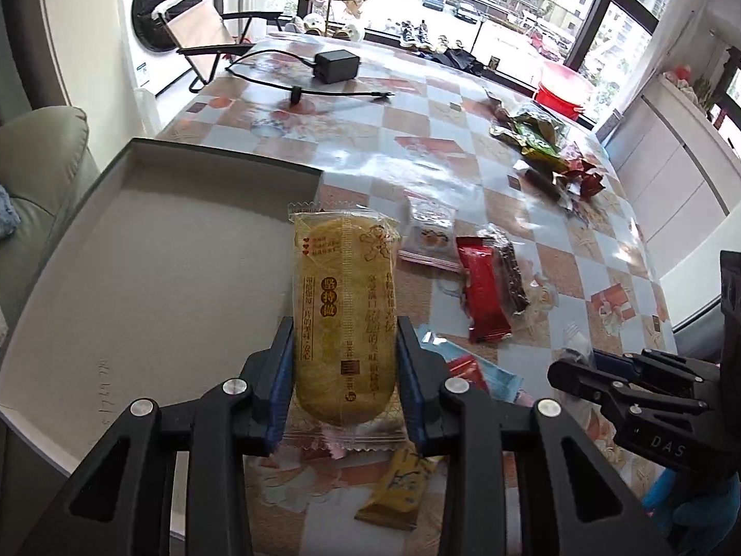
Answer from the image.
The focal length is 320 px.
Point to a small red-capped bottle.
No small red-capped bottle in this image.

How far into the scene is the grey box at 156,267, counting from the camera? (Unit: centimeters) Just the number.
22.3

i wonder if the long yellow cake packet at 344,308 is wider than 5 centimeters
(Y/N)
N.

